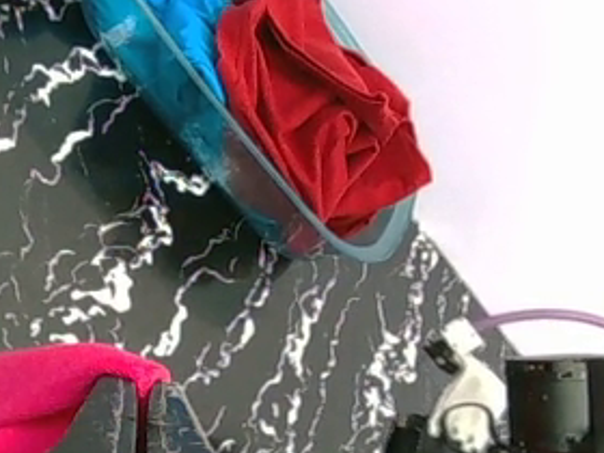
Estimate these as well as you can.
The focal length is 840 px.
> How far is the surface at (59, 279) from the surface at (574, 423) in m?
About 0.318 meters apart.
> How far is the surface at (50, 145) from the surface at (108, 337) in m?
About 0.140 meters apart.
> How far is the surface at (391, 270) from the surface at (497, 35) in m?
About 0.241 meters apart.
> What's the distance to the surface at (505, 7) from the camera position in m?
About 0.814 meters from the camera.
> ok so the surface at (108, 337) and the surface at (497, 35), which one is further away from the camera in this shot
Looks like the surface at (497, 35).
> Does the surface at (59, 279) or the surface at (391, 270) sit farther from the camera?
Farther: the surface at (391, 270)
